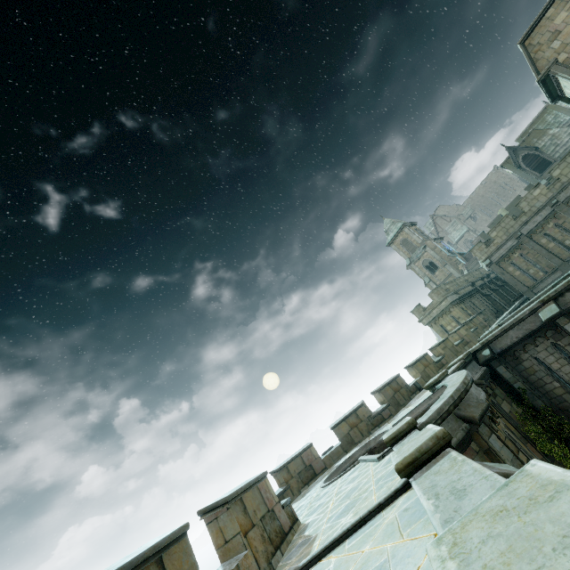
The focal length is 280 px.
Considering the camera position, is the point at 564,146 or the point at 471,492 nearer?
the point at 471,492

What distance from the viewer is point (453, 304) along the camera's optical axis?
29.0 metres

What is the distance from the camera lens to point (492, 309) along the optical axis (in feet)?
105

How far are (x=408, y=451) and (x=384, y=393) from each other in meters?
12.5

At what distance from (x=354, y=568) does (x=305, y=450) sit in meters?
12.8

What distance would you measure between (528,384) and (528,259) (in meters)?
19.7

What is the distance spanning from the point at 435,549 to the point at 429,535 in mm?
1438

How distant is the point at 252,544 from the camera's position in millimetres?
5219

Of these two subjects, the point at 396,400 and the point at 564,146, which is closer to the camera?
the point at 396,400

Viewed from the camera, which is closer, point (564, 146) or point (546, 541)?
point (546, 541)

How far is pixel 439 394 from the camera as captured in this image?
1108 cm

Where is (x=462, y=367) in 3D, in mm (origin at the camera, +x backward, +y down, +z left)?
(-13664, 3950, -8519)

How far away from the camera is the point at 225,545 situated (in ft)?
17.0

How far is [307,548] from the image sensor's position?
5098 millimetres

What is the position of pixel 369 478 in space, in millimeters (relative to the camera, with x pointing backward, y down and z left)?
(-6500, 4418, -1920)

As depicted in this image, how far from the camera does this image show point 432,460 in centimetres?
396

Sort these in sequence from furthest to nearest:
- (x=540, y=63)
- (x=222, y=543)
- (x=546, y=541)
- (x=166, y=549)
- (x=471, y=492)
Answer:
(x=540, y=63) > (x=222, y=543) > (x=166, y=549) > (x=471, y=492) > (x=546, y=541)

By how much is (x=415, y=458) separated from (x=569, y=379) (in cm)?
1360

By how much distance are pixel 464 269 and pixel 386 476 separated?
4974 centimetres

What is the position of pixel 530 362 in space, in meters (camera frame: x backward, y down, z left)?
(-13.30, 3.64, -11.45)

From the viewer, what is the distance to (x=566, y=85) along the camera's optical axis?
20.5 meters

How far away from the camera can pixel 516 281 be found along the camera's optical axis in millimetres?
25391

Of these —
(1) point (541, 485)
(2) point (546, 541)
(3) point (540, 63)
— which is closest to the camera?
(2) point (546, 541)
